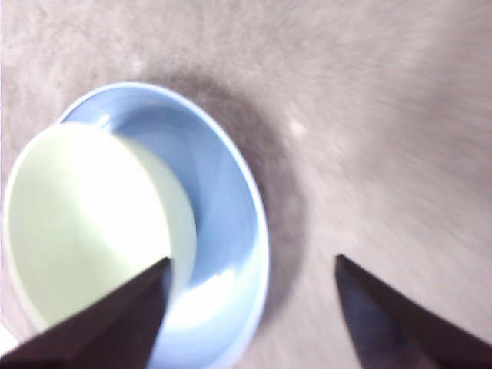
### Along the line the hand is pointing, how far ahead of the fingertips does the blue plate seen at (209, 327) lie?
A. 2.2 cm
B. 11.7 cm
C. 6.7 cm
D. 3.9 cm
C. 6.7 cm

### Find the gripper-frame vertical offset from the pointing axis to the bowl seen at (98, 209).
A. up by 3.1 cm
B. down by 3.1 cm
B. down by 3.1 cm

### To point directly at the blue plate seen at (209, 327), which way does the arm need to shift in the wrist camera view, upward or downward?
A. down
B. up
A. down

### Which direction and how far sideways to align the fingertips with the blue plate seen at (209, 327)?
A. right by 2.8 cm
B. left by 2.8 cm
B. left by 2.8 cm

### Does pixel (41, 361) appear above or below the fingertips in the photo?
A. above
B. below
B. below

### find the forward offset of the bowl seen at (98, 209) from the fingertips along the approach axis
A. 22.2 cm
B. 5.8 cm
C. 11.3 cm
C. 11.3 cm

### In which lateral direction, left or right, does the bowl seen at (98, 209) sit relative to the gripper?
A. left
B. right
A. left

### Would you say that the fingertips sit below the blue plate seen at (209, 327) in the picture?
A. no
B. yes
A. no

